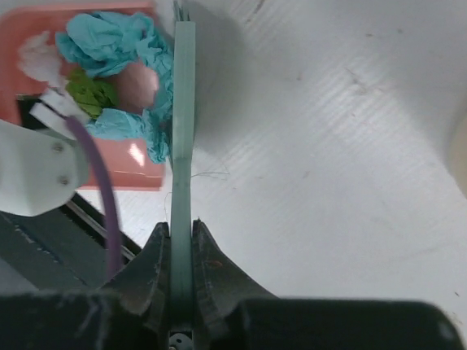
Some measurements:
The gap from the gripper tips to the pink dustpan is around 236 millimeters.
